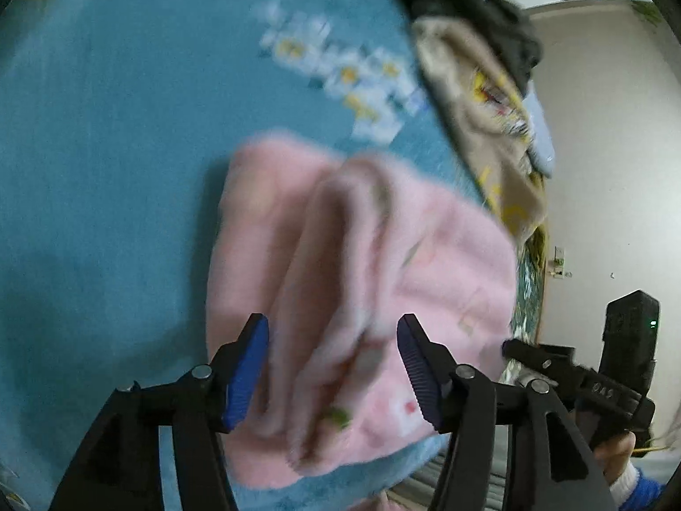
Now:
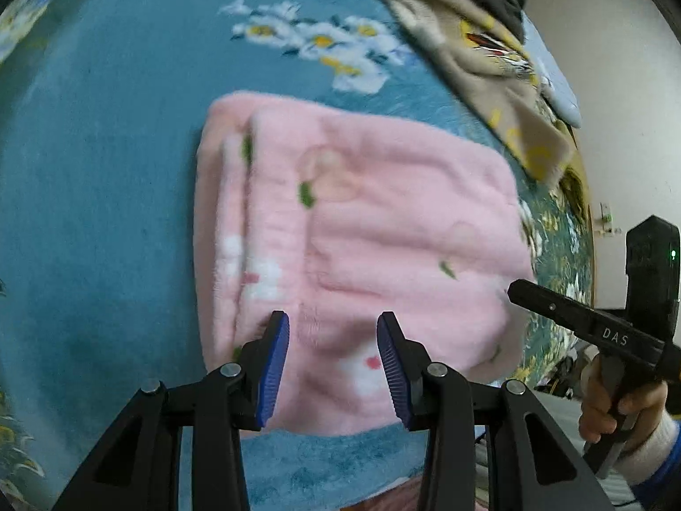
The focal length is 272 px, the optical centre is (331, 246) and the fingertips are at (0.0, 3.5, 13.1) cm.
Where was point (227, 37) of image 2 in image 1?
[254, 51]
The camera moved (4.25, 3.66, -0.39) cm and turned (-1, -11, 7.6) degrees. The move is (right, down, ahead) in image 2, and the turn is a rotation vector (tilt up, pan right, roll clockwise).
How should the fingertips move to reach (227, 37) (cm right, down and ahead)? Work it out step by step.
In image 1: (254, 51)
Lens distortion: too large to triangulate
Depth by eye ≈ 16.2 cm
Right of the camera ≈ -8.5 cm
Down from the camera ≈ -17.2 cm
From the fingertips = (right, down, depth) - fingertips = (-8.5, -17.2, 16.2) - (0.0, 3.5, 13.1) = (-8.5, -20.7, 3.1) cm
If I closed now, would that point be between the fingertips? no
